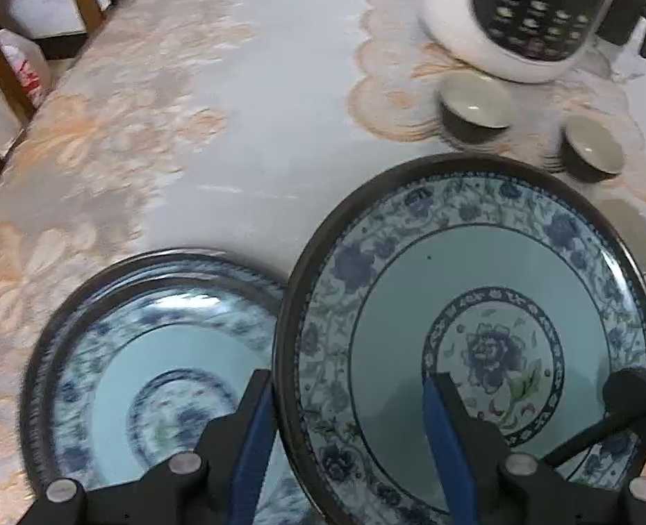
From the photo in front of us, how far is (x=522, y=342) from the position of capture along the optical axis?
13.4 centimetres

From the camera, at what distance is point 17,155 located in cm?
25.7

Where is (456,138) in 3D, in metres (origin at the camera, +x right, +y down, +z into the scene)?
(0.096, -0.090, 0.288)

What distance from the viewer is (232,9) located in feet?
1.14

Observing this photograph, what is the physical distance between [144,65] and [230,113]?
0.340 ft

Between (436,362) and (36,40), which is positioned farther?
(36,40)

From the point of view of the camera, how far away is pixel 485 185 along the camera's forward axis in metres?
0.14

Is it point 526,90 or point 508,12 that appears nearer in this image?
point 508,12

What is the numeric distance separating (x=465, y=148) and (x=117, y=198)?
0.24 metres

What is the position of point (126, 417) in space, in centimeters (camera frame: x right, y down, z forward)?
(-9.6, 7.4, 18.0)

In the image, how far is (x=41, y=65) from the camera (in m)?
1.18

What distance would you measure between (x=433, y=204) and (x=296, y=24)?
0.28 metres

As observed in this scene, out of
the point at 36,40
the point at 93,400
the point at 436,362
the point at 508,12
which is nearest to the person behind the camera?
the point at 436,362

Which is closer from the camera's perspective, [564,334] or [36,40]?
[564,334]

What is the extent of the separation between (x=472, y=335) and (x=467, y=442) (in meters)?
0.06

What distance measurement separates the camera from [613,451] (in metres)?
0.12

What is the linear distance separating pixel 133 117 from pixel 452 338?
0.27 m

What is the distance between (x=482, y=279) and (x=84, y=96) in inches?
12.65

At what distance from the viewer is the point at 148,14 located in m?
0.34

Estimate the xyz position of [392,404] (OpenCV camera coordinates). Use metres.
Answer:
(0.021, 0.044, 0.126)

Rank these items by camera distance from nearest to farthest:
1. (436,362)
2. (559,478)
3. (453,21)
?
(559,478)
(436,362)
(453,21)

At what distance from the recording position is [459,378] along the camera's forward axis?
0.422ft

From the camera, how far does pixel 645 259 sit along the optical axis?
9.00 inches
